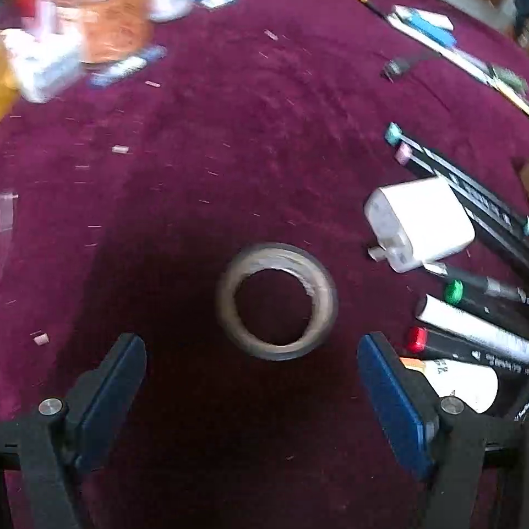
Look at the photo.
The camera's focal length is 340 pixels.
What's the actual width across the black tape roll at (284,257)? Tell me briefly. Looks like 0.058 m.
